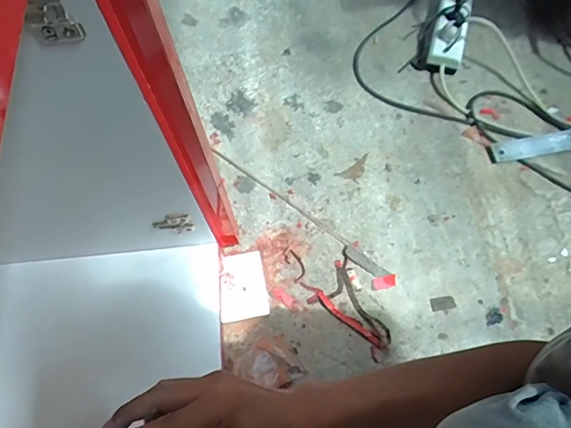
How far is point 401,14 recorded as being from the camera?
0.91m

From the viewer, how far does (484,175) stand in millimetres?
773

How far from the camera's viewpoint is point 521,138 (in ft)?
2.59

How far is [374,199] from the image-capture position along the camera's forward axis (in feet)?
2.54

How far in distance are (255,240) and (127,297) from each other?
222 mm

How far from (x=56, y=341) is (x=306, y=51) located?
65.3cm

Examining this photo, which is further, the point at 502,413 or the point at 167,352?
the point at 167,352

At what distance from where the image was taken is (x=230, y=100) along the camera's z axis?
86.5 cm

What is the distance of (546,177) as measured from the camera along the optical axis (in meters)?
0.77

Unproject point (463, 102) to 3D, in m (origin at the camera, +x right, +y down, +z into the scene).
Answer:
(0.316, -0.199, 0.831)

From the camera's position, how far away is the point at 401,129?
0.82 m

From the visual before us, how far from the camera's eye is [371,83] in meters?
0.85

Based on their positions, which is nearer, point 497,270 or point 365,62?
point 497,270

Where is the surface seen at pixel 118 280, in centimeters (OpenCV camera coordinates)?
(-22.6, 9.0, 63.1)

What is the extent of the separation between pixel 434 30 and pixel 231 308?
0.62 m

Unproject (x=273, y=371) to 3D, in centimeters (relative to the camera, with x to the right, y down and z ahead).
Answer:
(-1.7, 22.4, 66.5)

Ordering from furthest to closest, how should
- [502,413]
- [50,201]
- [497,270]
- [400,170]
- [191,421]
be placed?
[400,170]
[497,270]
[50,201]
[191,421]
[502,413]

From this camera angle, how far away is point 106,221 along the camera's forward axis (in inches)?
23.66

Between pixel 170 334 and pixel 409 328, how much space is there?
344 millimetres

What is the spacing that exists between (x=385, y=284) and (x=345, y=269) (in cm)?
6.4

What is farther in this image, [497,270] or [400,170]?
[400,170]

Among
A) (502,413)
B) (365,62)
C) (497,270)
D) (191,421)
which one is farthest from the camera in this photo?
(365,62)

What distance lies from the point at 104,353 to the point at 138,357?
0.04 metres
